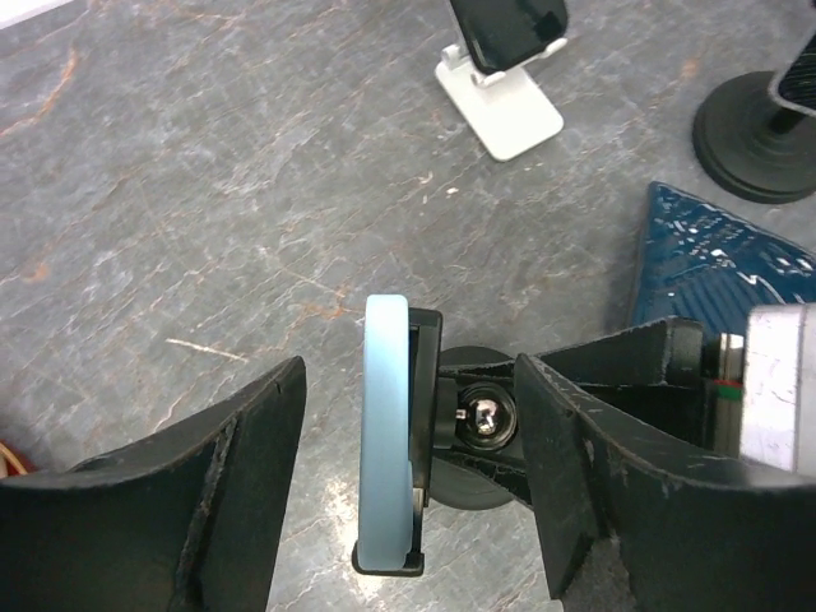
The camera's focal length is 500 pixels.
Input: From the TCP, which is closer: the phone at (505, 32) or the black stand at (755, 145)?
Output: phone
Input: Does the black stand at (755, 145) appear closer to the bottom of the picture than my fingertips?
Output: no
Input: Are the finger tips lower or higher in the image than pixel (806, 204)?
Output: lower
